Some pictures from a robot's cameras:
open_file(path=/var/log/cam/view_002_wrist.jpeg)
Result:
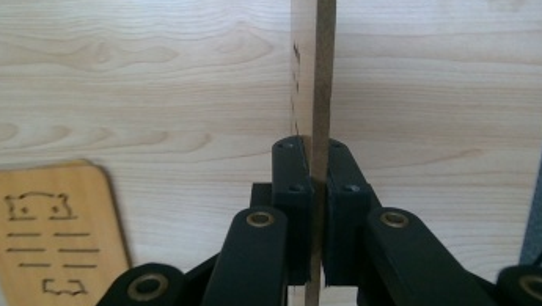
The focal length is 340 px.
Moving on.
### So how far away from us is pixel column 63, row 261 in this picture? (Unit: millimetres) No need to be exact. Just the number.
298

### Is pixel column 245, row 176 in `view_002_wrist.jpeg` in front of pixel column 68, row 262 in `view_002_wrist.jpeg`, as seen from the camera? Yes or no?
Yes.

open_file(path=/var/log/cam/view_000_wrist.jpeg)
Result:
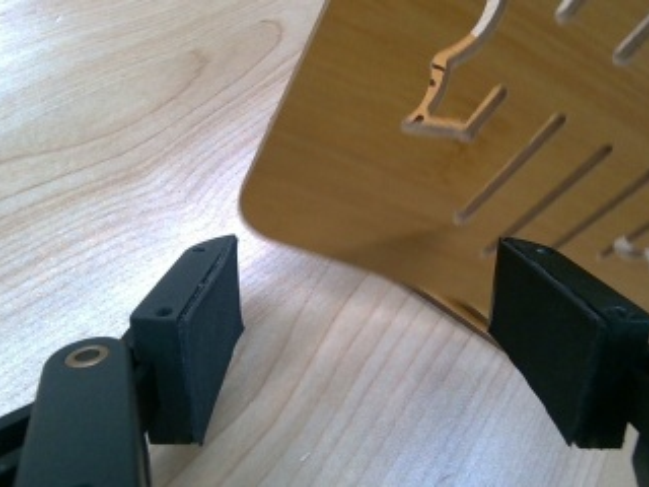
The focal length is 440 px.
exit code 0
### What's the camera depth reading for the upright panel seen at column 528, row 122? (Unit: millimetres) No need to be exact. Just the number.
80

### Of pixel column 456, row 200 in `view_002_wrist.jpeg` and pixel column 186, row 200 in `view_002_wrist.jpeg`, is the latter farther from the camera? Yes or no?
Yes.

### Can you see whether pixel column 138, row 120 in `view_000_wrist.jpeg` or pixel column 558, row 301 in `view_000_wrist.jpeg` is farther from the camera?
pixel column 138, row 120 in `view_000_wrist.jpeg`

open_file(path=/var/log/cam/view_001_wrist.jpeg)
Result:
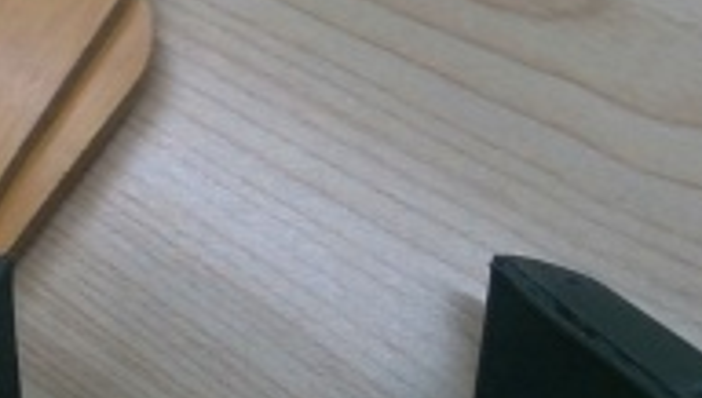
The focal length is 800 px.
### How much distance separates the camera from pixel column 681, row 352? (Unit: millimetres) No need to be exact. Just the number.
76

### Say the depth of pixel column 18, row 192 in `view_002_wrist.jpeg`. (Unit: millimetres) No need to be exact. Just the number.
287

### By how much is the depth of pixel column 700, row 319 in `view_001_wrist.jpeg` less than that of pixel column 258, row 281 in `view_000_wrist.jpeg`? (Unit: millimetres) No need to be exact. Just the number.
25

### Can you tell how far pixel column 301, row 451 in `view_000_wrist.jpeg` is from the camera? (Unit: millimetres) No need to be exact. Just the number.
124

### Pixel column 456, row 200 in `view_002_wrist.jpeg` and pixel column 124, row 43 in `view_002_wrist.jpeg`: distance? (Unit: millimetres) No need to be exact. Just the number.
251

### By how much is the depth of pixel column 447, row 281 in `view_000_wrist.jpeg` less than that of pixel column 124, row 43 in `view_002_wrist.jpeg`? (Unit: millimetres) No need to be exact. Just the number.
120

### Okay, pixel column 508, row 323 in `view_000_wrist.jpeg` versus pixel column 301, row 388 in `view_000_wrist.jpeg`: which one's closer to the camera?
pixel column 508, row 323 in `view_000_wrist.jpeg`

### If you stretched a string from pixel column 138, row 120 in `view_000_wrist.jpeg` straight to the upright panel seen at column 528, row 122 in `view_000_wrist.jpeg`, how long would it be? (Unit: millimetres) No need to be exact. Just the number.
125

